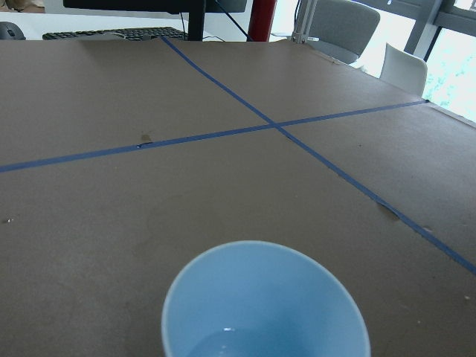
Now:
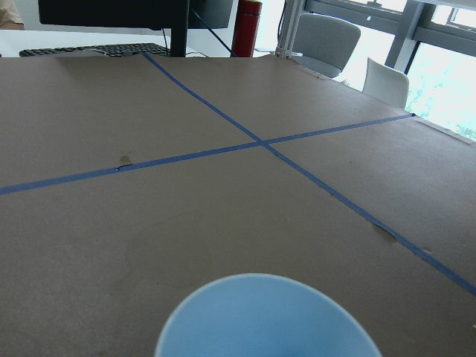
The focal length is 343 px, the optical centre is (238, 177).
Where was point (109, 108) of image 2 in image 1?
[130, 90]
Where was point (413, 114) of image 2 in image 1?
[427, 101]
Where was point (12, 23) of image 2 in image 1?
[34, 7]
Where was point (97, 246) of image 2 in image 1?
[121, 214]
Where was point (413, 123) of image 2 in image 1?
[426, 109]
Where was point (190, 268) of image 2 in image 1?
[204, 235]
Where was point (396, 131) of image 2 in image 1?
[408, 117]
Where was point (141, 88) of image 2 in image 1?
[160, 72]
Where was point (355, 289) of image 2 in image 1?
[356, 260]
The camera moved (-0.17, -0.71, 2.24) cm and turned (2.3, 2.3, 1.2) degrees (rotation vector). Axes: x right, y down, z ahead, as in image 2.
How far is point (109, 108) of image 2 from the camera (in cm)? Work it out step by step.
Match in image 1: (130, 90)
Lens distortion: small
With the camera's turn undone = (130, 90) rotated by (-2.3, -2.3, -1.2) degrees = (114, 106)
Shift in x = 114 - 109 = 5 px, too small to triangulate
Depth ≈ 47.1 cm
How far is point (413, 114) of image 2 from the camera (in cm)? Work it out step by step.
Match in image 1: (427, 101)
Lens distortion: small
With the camera's turn undone = (427, 101) rotated by (-2.3, -2.3, -1.2) degrees = (407, 113)
Shift in x = 407 - 413 = -6 px, too small to triangulate
Depth ≈ 68.8 cm
